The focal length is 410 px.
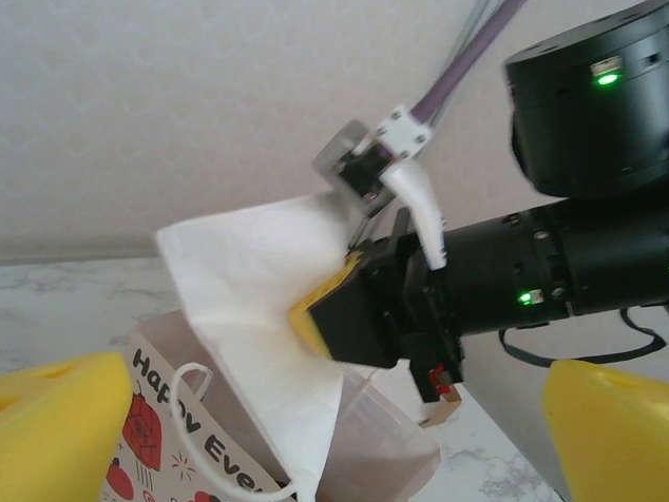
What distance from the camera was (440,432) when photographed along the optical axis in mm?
666

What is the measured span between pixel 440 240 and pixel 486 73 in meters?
0.726

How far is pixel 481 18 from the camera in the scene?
769 millimetres

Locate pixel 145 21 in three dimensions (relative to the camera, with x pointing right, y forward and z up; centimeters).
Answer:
(-22.8, 49.1, 27.7)

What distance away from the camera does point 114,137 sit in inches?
22.28

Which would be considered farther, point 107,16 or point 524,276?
point 107,16

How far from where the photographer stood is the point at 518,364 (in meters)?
0.775

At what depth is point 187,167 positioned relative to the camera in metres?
0.660

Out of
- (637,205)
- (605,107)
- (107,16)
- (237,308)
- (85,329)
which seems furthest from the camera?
(85,329)

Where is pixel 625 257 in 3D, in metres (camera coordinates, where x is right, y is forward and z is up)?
(0.121, 0.170, -0.003)

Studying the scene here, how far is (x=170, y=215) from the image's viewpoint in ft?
2.316

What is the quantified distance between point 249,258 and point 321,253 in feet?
0.128

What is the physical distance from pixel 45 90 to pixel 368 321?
507 millimetres

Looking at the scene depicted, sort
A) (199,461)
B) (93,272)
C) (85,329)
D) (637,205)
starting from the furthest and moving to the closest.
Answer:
(93,272), (85,329), (199,461), (637,205)

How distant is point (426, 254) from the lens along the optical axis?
198mm

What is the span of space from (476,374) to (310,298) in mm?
707

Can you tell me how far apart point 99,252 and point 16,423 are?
0.695 metres

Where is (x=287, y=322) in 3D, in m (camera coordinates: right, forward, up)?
(-0.027, 0.242, -0.042)

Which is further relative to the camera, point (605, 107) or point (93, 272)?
point (93, 272)

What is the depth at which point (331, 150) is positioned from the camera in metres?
0.189

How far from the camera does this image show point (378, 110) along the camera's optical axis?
808mm
